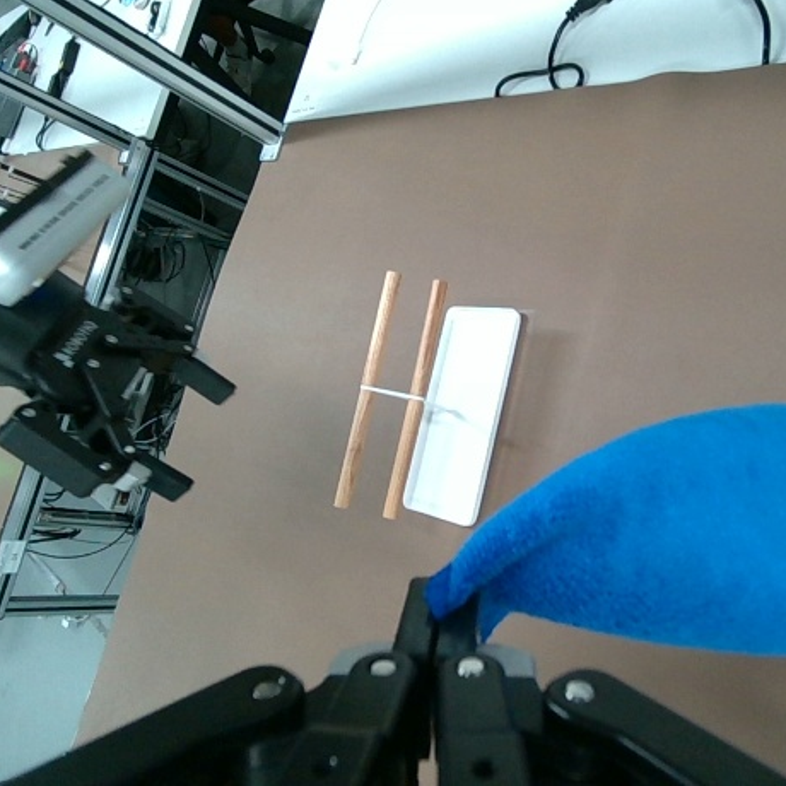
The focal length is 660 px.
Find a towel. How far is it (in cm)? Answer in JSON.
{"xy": [732, 530], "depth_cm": 19.5}
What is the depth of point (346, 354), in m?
0.919
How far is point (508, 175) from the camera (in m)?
0.805
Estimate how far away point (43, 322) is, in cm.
41.2
